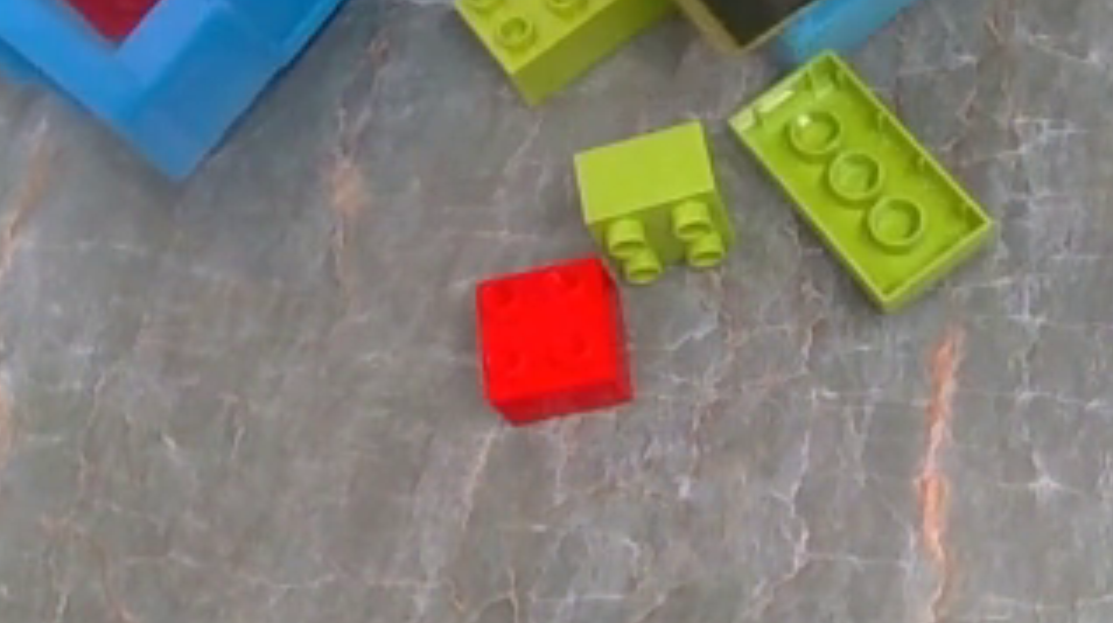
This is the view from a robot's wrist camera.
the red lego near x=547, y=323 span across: 33 millimeters.
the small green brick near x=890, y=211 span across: 32 millimeters.
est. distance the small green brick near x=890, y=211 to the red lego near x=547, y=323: 86 millimeters.
